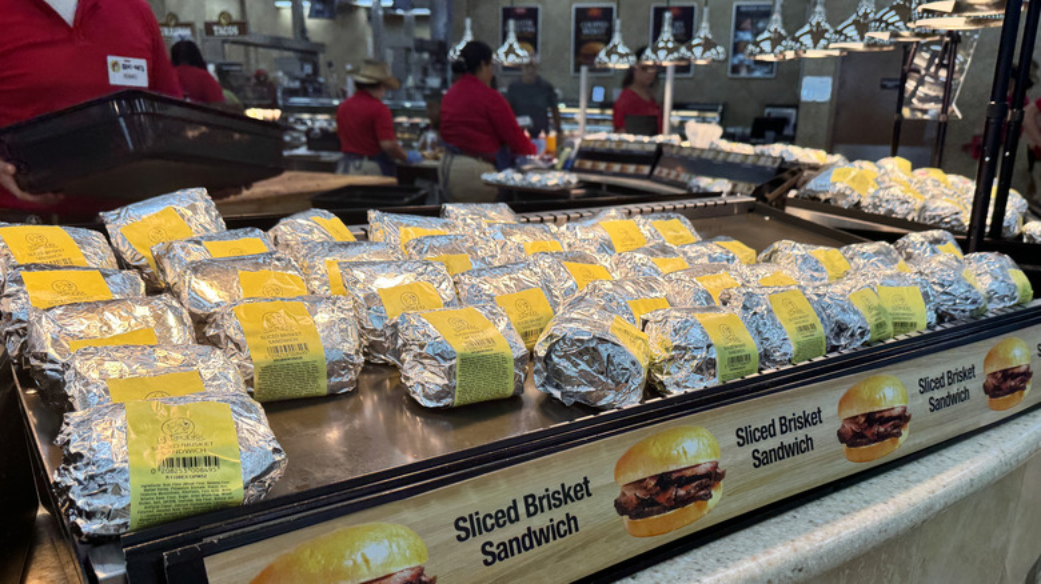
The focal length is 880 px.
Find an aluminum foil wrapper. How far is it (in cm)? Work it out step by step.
Position in the image: (110, 463)
Opposite edges: (56, 479), (272, 439)
Span in the image = √((272 - 56)² + (479 - 439)²) = 220 px
Physical span ≈ 13.0 cm
Distance from the camera = focal length × physical span / span in the image = 880 × 13.0 / 220 = 52.0 cm
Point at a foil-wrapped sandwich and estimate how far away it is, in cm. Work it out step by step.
Position in the image: (163, 460)
Opposite edges: (54, 482), (275, 442)
Span in the image = √((275 - 54)² + (482 - 442)²) = 225 px
Physical span ≈ 13.6 cm
Distance from the camera = focal length × physical span / span in the image = 880 × 13.6 / 225 = 53.2 cm
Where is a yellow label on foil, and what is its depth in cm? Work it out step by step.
Position in the image: (180, 460)
Opposite edges: (156, 524), (202, 402)
Span in the image = √((202 - 156)² + (524 - 402)²) = 130 px
Physical span ≈ 7.9 cm
Distance from the camera = focal length × physical span / span in the image = 880 × 7.9 / 130 = 53.5 cm
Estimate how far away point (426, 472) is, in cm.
57.1
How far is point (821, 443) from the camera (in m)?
0.775
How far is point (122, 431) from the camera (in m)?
0.532
